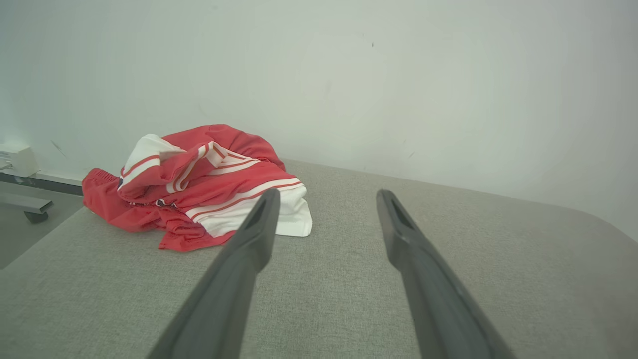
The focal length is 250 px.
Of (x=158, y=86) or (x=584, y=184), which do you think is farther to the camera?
(x=584, y=184)

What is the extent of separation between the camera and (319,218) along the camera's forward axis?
1.126ft

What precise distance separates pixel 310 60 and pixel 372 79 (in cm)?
15.6

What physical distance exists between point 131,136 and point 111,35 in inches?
10.21

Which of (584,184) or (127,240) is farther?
(584,184)

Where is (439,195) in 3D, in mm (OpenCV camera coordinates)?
(240, 44, 478)

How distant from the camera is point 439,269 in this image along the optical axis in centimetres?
7.0

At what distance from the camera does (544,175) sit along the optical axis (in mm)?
704

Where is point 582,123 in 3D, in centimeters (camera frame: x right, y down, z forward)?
(72.6, -13.4, 63.1)

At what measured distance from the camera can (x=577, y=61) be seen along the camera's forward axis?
56.1 cm

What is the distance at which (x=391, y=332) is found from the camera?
0.750 ft

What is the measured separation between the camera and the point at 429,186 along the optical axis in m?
0.508

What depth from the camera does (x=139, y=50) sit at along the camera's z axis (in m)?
0.575

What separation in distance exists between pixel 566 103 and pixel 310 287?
2.644 feet

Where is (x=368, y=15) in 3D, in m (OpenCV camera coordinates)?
(0.111, -0.346, 0.530)

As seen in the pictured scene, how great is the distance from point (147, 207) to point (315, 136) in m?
0.452

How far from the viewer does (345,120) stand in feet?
2.096

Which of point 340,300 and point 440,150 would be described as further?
point 440,150

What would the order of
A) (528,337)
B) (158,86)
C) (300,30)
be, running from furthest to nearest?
(158,86) > (300,30) > (528,337)

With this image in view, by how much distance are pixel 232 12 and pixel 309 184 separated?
0.433m

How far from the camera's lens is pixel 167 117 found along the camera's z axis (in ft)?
2.132

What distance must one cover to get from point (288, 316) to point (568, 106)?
2.776 ft

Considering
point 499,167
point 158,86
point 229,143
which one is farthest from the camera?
point 499,167
